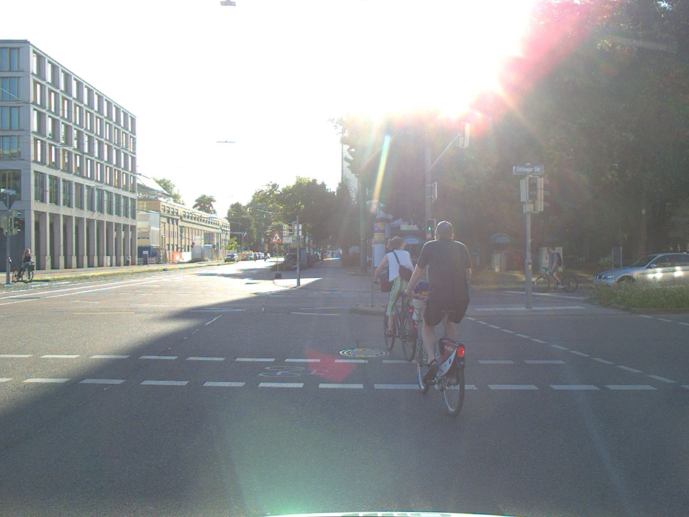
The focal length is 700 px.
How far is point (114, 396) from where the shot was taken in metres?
7.43

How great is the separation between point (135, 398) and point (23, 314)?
1083 centimetres

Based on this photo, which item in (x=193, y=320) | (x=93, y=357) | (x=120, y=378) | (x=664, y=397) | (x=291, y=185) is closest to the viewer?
(x=664, y=397)

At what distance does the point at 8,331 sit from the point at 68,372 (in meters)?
5.32

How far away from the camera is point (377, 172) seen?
133 feet

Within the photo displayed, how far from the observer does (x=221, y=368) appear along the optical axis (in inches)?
360

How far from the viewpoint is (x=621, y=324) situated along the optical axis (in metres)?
13.8

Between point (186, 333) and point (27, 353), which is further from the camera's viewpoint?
point (186, 333)

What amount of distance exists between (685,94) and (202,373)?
38506 mm

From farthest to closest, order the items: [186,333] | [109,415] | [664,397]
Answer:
[186,333], [664,397], [109,415]

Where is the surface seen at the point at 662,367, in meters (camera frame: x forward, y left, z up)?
(9.34, -4.30, -1.40)

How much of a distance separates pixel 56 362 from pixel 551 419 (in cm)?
659

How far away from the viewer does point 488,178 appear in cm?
3438

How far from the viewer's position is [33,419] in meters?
6.41

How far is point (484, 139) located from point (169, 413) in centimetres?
3098

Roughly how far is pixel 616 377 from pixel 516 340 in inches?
133

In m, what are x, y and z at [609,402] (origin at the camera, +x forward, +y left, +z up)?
(7.28, -2.79, -1.44)

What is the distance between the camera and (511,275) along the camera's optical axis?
38.6 metres

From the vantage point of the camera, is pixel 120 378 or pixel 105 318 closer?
pixel 120 378

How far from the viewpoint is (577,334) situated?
12462mm

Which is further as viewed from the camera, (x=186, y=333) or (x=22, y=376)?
(x=186, y=333)

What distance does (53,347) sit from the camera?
36.3ft

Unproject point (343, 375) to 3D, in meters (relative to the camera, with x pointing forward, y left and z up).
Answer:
(8.83, 0.01, -1.41)
